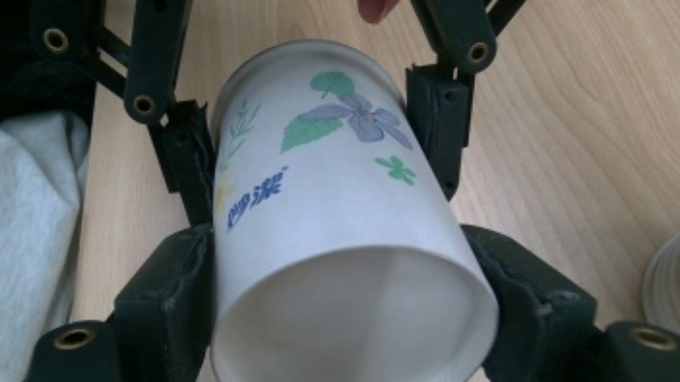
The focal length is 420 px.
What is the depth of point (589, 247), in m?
0.165
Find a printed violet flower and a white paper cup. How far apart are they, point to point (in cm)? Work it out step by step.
Printed violet flower: at (372, 123), depth ≈ 8.3 cm
White paper cup: at (355, 324), depth ≈ 7.0 cm
Difference in the image plane ≈ 3.7 cm
Depth difference = 8.3 - 7.0 = 1.3 cm
Distance = √(difference in the image plane² + depth difference²) = √(3.7² + 1.3²) = 3.9 cm
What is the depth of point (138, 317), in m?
0.063
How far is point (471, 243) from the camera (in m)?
0.083
